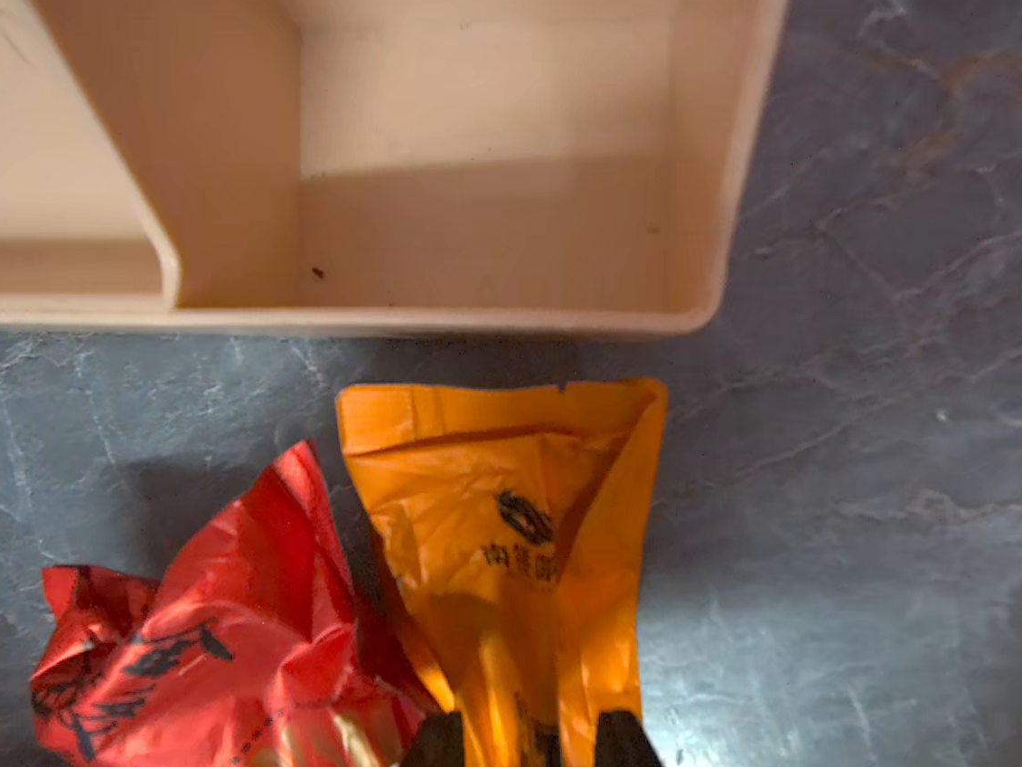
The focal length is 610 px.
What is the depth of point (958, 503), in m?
0.13
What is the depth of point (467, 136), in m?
0.13
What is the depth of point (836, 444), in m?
0.13
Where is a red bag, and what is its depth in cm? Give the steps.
Position in the image: (226, 687)
Edge pixels: (50, 747), (361, 600)
Apparent span = sqrt((361 - 50)^2 + (747 - 600)^2) = 344 px
Physical span ≈ 5.8 cm
Distance = focal length * physical span / apparent span = 610 * 5.8 / 344 = 10.3 cm
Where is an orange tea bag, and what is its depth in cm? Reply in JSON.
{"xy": [503, 484], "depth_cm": 10.2}
